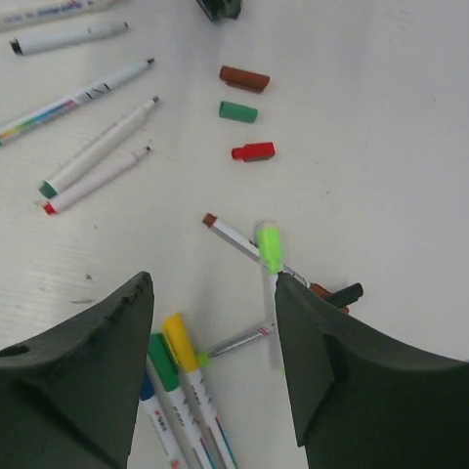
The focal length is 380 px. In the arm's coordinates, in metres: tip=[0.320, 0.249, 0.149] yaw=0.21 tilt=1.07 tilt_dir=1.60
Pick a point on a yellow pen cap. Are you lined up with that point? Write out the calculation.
Yellow pen cap: at (174, 332)
Going straight down, the gripper lands at: (157, 290)
Gap right in the image ≈ 0.011 m
Gap up in the image ≈ -0.029 m
Image right, in the arm's axes = (cos(yaw), sin(yaw)) = (cos(0.21), sin(0.21)) = (0.978, 0.208)
Image up, in the arm's axes = (-sin(yaw), cos(yaw)) = (-0.208, 0.978)
Move = gap right × image right + gap up × image up = 0.011 × (0.978, 0.208) + (-0.029) × (-0.208, 0.978) = (0.017, -0.026) m
Target = tip + move = (0.320, 0.249) + (0.017, -0.026) = (0.337, 0.223) m
Length of the move = √(0.017² + (-0.026)²) = 0.031 m
Lined up (within 0.02 m)? 0.031 ≥ 0.02, so no
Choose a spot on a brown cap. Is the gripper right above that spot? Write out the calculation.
Brown cap: at (239, 78)
Going straight down, the gripper lands at: (157, 290)
Gap right in the image ≈ 0.060 m
Gap up in the image ≈ 0.172 m
Image right, in the arm's axes = (cos(yaw), sin(yaw)) = (cos(0.21), sin(0.21)) = (0.978, 0.208)
Image up, in the arm's axes = (-sin(yaw), cos(yaw)) = (-0.208, 0.978)
Move = gap right × image right + gap up × image up = 0.060 × (0.978, 0.208) + 0.172 × (-0.208, 0.978) = (0.023, 0.181) m
Target = tip + move = (0.320, 0.249) + (0.023, 0.181) = (0.343, 0.430) m
Length of the move = √(0.023² + 0.181²) = 0.182 m
Lined up (within 0.02 m)? 0.182 ≥ 0.02, so no
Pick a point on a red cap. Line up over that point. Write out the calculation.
Red cap: at (254, 151)
Going straight down, the gripper lands at: (157, 290)
Gap right in the image ≈ 0.071 m
Gap up in the image ≈ 0.110 m
Image right, in the arm's axes = (cos(yaw), sin(yaw)) = (cos(0.21), sin(0.21)) = (0.978, 0.208)
Image up, in the arm's axes = (-sin(yaw), cos(yaw)) = (-0.208, 0.978)
Move = gap right × image right + gap up × image up = 0.071 × (0.978, 0.208) + 0.110 × (-0.208, 0.978) = (0.047, 0.122) m
Target = tip + move = (0.320, 0.249) + (0.047, 0.122) = (0.367, 0.371) m
Length of the move = √(0.047² + 0.122²) = 0.131 m
Lined up before the move (within 0.02 m)? 0.131 ≥ 0.02, so no
